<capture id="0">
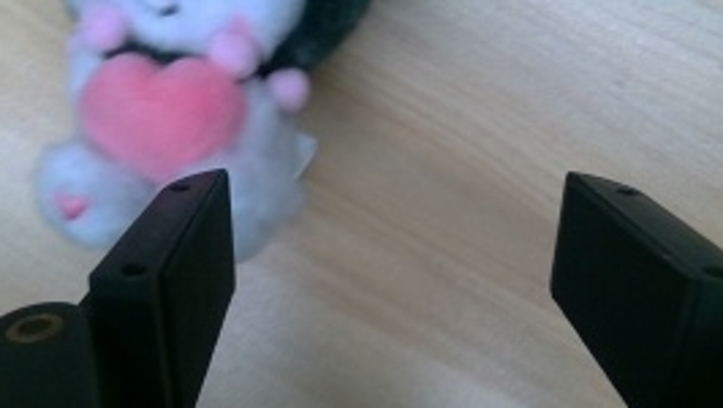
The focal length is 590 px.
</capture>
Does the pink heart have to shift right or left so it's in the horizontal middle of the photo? Right
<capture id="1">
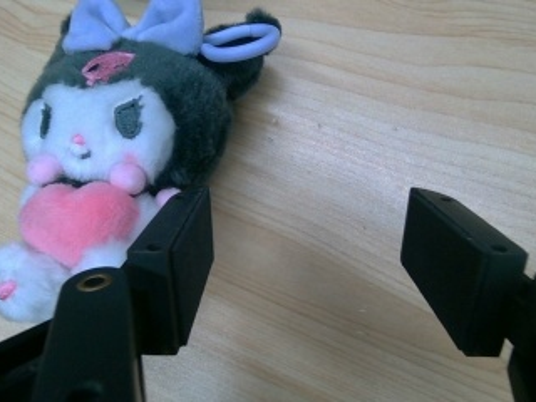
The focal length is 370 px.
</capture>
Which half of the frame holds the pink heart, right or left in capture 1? Left
